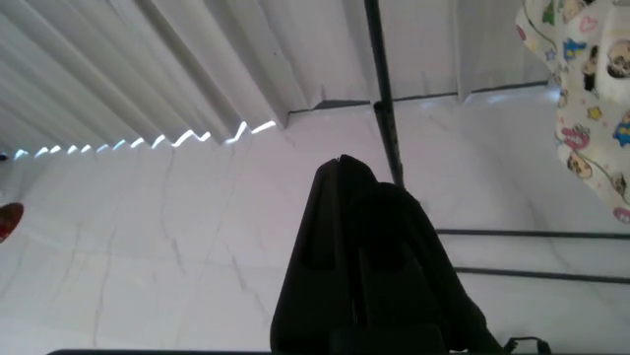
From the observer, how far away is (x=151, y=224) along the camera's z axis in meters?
1.669

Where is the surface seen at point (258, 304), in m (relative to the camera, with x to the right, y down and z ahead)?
(-0.218, 0.497, 1.270)

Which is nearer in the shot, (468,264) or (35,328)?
(468,264)

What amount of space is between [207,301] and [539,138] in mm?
1506

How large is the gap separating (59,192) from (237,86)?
1.448 m

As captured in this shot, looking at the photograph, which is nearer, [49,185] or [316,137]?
[316,137]

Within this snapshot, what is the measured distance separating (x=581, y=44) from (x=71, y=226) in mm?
2328

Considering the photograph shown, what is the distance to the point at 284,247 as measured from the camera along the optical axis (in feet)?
4.469

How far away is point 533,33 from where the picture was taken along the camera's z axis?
0.737 meters

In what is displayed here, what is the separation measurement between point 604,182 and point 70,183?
257.3 centimetres

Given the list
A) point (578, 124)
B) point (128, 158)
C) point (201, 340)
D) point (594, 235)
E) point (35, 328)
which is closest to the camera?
point (578, 124)

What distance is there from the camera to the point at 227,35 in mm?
1330

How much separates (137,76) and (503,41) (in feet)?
5.477

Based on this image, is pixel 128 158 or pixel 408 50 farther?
pixel 128 158

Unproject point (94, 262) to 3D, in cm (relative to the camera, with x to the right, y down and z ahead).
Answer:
(-112.8, 43.3, 164.1)

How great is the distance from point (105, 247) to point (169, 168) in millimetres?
527

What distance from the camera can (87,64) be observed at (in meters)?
1.549

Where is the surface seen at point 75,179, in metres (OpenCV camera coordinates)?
(-1.551, 0.006, 2.068)

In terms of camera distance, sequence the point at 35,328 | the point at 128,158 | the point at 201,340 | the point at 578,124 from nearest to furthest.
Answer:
the point at 578,124 → the point at 201,340 → the point at 35,328 → the point at 128,158

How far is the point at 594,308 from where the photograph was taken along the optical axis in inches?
37.08

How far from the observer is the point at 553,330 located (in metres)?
0.943

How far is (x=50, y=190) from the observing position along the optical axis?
6.840ft

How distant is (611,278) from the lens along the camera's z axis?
957mm
